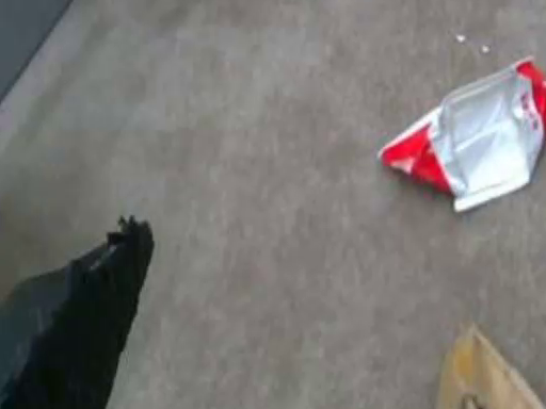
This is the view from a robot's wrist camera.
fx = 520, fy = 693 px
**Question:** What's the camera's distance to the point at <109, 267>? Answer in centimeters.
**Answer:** Somewhere near 11.0 centimeters.

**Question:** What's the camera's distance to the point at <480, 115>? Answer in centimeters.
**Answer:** Somewhere near 43.1 centimeters.

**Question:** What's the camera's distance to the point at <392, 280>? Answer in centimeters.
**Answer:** Somewhere near 44.0 centimeters.

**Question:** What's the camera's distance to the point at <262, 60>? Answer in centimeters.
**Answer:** Somewhere near 65.4 centimeters.

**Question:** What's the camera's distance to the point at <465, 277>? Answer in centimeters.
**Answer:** Somewhere near 41.8 centimeters.

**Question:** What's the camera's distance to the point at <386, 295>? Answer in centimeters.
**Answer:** Somewhere near 43.6 centimeters.

